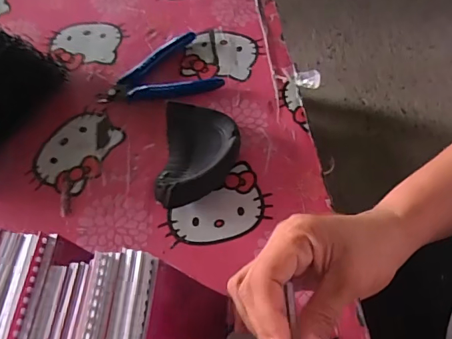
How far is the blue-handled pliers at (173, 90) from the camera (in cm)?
44.9
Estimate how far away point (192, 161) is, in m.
0.37
